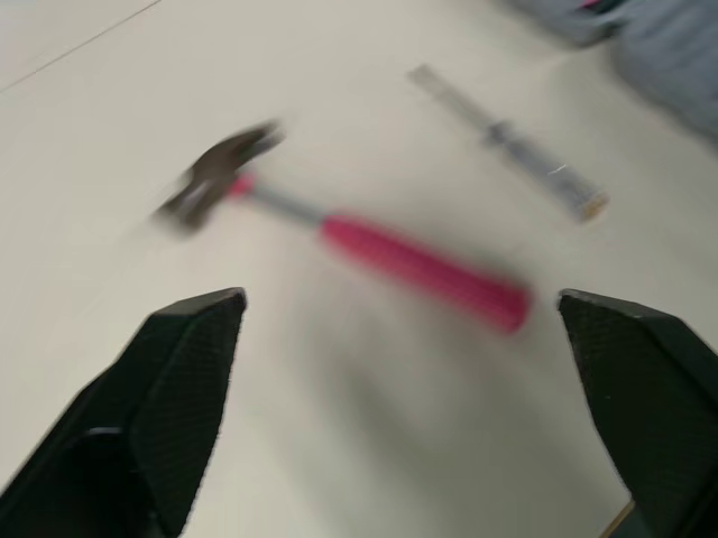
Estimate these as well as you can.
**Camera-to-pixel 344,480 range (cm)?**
17 centimetres

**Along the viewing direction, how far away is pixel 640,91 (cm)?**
24 centimetres

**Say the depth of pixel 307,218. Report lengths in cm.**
22 centimetres

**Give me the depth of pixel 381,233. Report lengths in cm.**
20 centimetres

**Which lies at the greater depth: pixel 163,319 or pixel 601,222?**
pixel 601,222

